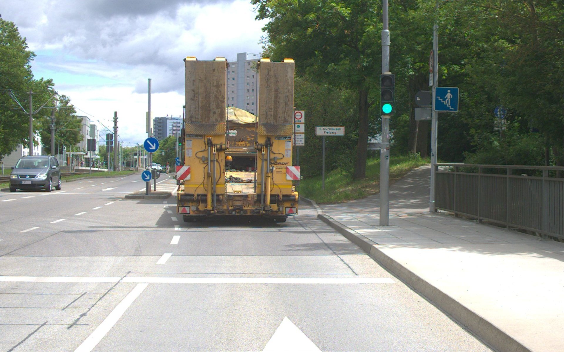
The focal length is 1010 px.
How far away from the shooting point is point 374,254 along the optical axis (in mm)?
15751

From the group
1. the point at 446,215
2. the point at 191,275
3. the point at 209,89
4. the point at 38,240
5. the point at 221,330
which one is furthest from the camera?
the point at 446,215

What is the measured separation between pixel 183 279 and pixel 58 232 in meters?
7.26

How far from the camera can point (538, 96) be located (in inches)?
802

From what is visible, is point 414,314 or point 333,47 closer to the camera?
point 414,314

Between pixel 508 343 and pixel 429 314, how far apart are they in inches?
86.0

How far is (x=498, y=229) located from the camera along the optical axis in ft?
63.5

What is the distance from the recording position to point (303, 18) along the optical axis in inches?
1316

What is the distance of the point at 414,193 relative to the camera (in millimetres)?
32725

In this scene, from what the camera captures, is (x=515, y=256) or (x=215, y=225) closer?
(x=515, y=256)

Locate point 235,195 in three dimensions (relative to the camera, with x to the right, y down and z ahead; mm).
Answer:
(-911, 462, 20508)

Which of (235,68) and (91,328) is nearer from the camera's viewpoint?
(91,328)

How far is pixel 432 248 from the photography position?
50.4ft

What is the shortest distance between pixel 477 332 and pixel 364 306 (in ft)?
6.32

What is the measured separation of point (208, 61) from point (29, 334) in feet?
39.3

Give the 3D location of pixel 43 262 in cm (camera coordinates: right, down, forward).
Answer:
(-341, 129, 1450)

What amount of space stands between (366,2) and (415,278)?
2227cm

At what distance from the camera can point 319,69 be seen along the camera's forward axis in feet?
113

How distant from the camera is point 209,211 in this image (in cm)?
2041

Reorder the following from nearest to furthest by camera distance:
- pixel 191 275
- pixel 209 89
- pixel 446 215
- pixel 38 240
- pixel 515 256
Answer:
pixel 191 275 < pixel 515 256 < pixel 38 240 < pixel 209 89 < pixel 446 215

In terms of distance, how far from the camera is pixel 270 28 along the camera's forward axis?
3640 centimetres

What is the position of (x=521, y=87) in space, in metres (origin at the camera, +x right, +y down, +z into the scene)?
(4.92, -1.72, 20.48)

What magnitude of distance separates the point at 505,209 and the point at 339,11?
15.1 m
